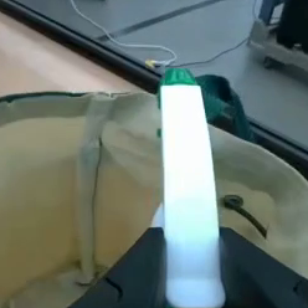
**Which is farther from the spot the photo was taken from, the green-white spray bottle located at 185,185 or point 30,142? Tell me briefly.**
Looks like point 30,142.

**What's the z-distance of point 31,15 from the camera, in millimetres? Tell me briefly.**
Roughly 573 mm.

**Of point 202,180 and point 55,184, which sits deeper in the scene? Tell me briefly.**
Point 55,184 is more distant.

